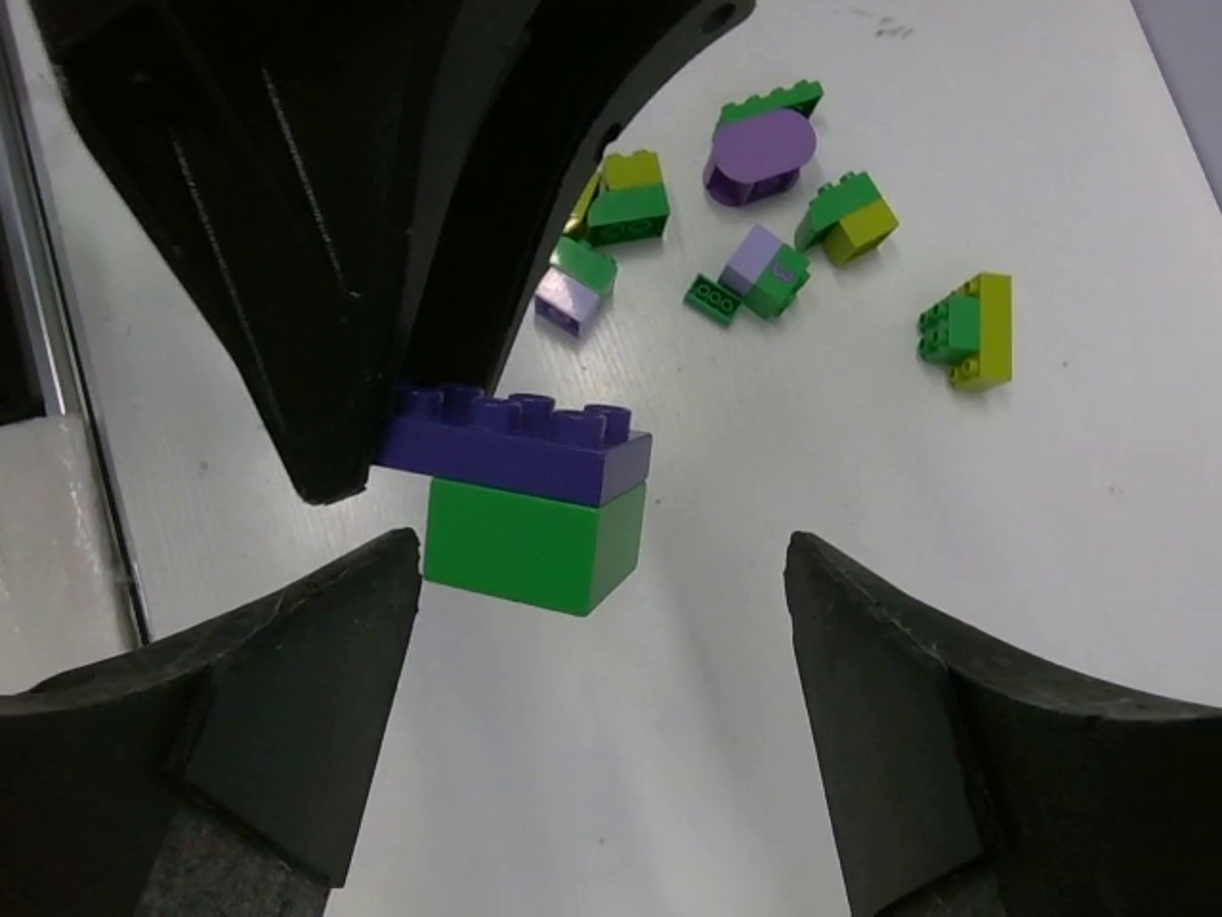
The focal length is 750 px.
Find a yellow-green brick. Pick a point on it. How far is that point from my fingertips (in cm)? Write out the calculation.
Where the fingertips would meet: pixel (599, 547), depth ~ 14.9 cm
Yellow-green brick: pixel (986, 371), depth ~ 42.3 cm
Ahead = object depth - fingertip depth = 42.3 - 14.9 = 27.4 cm
Right of the fingertips ~ 21.0 cm
Down from the fingertips ~ -6.5 cm
Total distance = sqrt(ahead**2 + right**2 + down**2) = sqrt(27.4**2 + 21.0**2 + (-6.5)**2) = 35.1 cm
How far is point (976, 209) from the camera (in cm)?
47.2
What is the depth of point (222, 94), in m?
0.11
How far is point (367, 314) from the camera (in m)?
0.12
